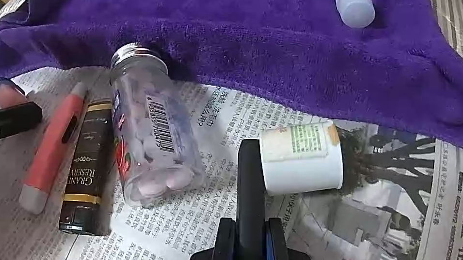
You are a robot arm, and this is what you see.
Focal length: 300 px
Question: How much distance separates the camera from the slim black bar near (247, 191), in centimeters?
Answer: 11.6 cm

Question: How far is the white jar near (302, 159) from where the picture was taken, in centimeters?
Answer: 11.8 cm

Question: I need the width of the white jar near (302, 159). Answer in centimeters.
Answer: 3.3 cm

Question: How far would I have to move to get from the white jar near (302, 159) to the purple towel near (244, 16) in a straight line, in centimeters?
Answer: 11.6 cm

